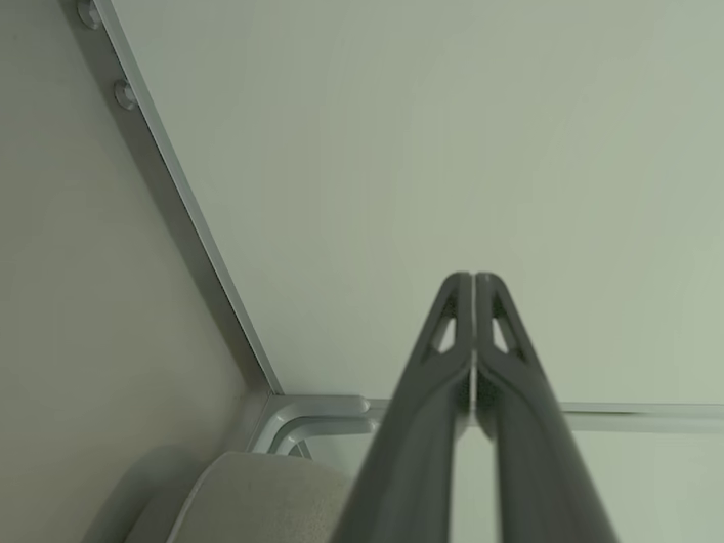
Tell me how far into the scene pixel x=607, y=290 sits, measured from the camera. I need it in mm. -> Close to 638 millimeters.
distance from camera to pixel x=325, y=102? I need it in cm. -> The depth is 58.4 centimeters.
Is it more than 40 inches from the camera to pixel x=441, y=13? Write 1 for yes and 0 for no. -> 0
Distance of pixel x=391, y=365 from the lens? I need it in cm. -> It's 82.5 centimeters away.
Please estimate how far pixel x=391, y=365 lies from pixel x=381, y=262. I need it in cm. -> Straight line: 20.5 centimeters.
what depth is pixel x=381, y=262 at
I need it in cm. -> About 70.5 centimeters from the camera.
